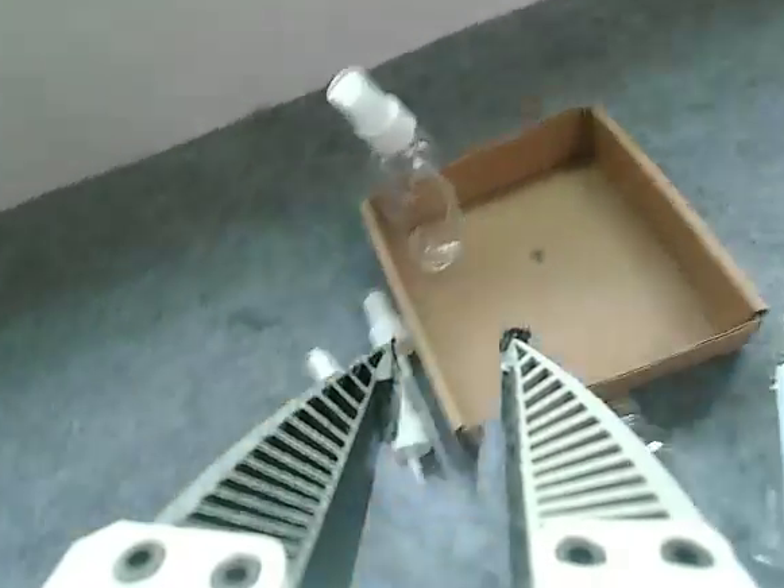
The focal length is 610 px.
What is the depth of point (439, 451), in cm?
31.2
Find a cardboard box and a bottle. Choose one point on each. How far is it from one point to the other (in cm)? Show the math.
Cardboard box: at (589, 254), depth: about 35.0 cm
Bottle: at (417, 200), depth: about 32.2 cm
Gap across the image: about 10.2 cm
Depth gap = 35.0 - 32.2 = 2.8 cm
Straight-line distance = sqrt(gap across the image^2 + depth gap^2) = sqrt(10.2^2 + 2.8^2) = 10.6 cm
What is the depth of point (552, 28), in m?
0.455
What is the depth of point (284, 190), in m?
0.430
